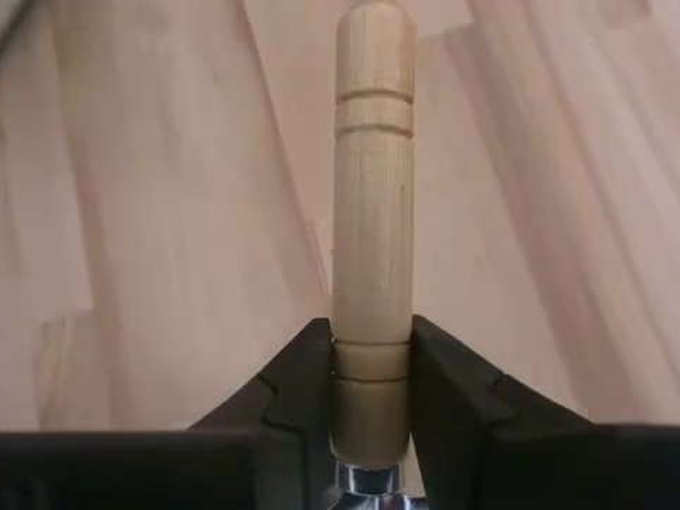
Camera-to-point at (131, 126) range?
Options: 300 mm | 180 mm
300 mm
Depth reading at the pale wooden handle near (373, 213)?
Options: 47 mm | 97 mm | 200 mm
97 mm
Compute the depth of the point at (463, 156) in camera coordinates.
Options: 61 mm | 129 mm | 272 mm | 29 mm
272 mm
